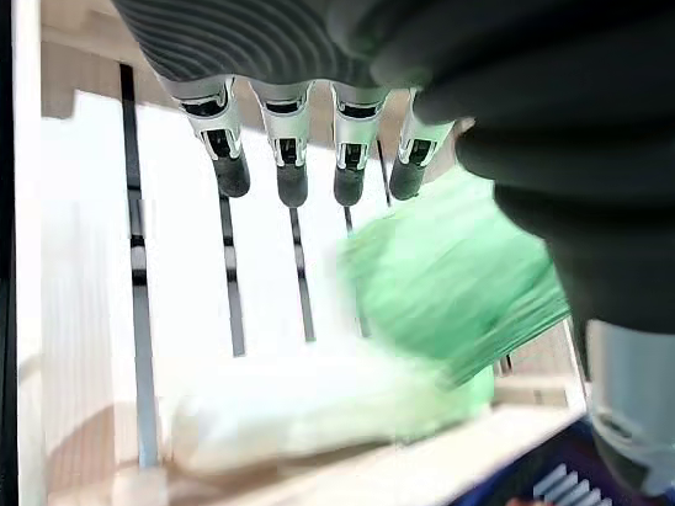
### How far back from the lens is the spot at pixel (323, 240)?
Around 455 millimeters.

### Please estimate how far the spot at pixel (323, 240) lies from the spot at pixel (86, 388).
Approximately 274 millimeters.

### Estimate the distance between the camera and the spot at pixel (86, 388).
Its depth is about 264 millimeters.

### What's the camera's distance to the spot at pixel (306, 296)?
Close to 420 millimeters.

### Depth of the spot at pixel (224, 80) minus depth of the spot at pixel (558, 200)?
Depth difference is 43 millimeters.

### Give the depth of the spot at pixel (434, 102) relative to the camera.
68 millimeters, roughly.

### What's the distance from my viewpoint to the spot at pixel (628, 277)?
It's roughly 67 millimeters from the lens.

